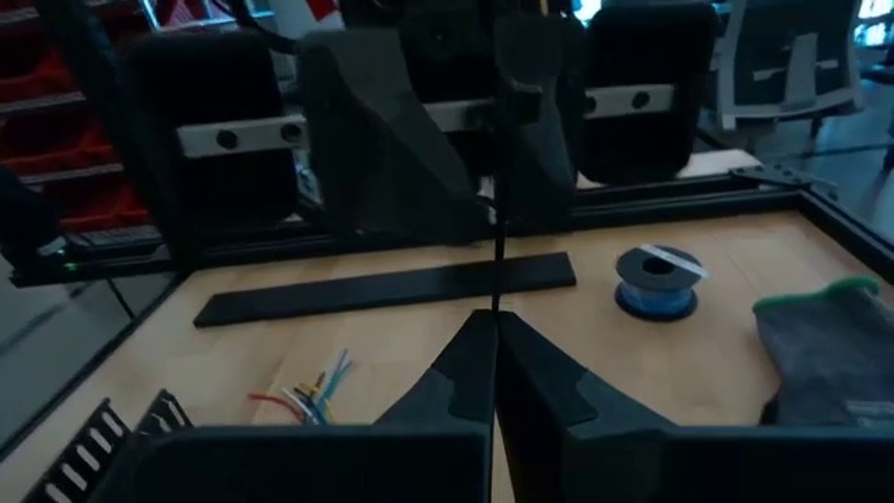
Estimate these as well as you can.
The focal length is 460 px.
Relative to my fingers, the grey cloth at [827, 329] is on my right.
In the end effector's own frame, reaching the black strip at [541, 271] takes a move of 8.1 cm to the right, 12.2 cm down and 32.7 cm forward.
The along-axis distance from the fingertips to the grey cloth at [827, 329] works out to 17.8 cm.
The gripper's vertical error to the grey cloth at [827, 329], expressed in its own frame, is 10.2 cm down.
